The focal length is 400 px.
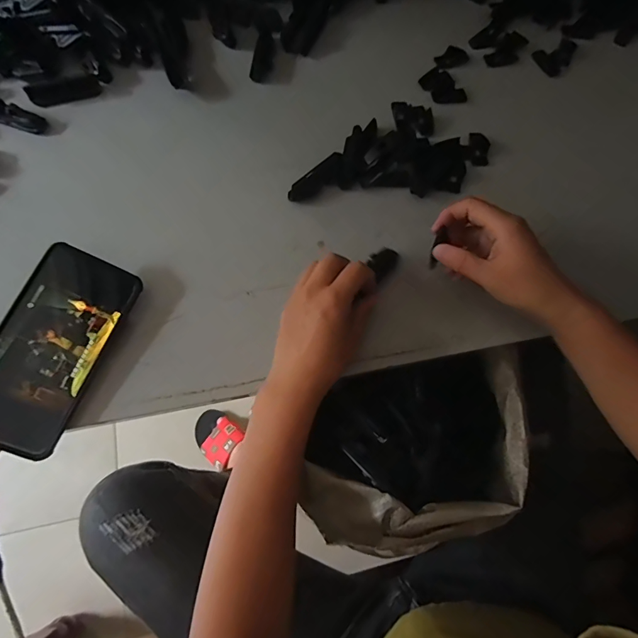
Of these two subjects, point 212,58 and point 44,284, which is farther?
point 212,58

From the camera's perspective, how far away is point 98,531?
406mm

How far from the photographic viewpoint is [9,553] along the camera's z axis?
2.482 feet

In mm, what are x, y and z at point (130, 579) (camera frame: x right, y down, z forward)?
(-190, 262, 399)

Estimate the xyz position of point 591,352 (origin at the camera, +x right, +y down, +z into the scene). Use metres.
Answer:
(0.224, 0.027, 0.328)

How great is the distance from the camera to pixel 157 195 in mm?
408

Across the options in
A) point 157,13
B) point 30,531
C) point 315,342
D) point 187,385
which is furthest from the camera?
point 30,531

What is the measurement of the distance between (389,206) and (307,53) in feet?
0.77

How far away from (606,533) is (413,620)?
31.5cm

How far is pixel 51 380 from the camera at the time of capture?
0.33 meters

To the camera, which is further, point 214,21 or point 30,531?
point 30,531

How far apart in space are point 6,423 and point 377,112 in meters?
0.47

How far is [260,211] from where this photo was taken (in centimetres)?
40.5

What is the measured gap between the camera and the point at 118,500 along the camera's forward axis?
0.42 metres

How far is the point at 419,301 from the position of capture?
0.38m

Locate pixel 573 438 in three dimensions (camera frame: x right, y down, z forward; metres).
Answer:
(0.346, 0.162, 0.539)

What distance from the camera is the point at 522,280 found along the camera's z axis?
32.5 centimetres

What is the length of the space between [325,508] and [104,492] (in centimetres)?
24.7

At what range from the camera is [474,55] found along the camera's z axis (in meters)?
0.50

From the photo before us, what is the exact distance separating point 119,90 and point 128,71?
1.10 inches

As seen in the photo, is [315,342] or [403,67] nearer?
[315,342]

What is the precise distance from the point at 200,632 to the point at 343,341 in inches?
8.31

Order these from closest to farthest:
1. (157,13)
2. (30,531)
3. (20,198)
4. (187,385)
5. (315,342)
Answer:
(315,342) → (187,385) → (20,198) → (157,13) → (30,531)
